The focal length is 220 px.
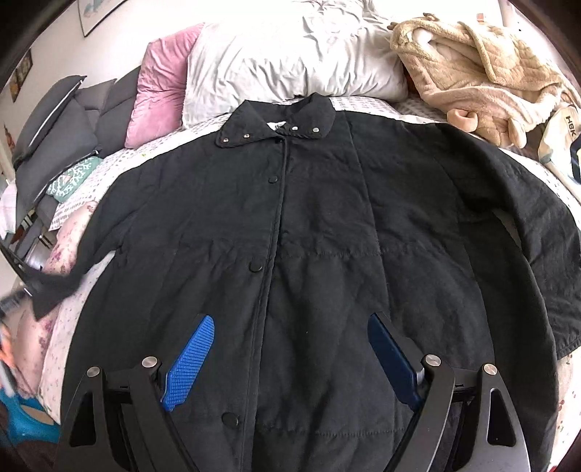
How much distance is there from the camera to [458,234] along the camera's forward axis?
21.1 centimetres

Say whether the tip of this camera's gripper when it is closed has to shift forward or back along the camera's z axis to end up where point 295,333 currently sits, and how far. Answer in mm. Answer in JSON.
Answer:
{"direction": "forward", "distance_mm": 56}

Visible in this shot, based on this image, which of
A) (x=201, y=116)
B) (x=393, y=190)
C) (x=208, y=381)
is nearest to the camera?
(x=208, y=381)

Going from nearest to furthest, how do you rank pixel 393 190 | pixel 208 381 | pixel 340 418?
pixel 340 418 → pixel 208 381 → pixel 393 190

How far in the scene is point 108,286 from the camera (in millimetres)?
254

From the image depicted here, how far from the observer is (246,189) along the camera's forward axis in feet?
1.091

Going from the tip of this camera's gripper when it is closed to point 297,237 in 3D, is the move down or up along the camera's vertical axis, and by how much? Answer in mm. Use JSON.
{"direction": "up", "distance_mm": 52}

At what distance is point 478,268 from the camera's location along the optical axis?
0.589 ft

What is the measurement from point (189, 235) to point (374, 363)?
27.6cm

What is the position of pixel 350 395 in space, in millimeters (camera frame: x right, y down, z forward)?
(45, 108, 138)

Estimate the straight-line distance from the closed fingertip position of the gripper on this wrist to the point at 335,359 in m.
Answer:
0.067

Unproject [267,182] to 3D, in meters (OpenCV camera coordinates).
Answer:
(-0.035, -0.106, 0.335)

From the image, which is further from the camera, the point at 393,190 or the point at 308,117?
the point at 308,117

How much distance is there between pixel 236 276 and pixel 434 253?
0.716 ft

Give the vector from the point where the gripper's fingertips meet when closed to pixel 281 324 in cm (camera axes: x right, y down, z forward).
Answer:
(-1.0, 3.0, 6.6)

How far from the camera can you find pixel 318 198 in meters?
0.294

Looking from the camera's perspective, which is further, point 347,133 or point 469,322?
point 347,133

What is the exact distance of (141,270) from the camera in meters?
0.264

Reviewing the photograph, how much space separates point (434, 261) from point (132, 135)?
1.148m

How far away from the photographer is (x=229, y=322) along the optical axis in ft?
0.662

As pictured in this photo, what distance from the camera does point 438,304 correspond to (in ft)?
0.561

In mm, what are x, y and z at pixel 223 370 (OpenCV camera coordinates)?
(-59, 104, 168)

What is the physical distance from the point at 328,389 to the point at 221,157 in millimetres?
405

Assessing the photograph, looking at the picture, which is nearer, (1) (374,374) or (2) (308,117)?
(1) (374,374)

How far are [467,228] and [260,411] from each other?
0.296 meters

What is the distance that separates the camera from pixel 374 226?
24.7 centimetres

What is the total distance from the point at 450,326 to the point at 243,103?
1.856 feet
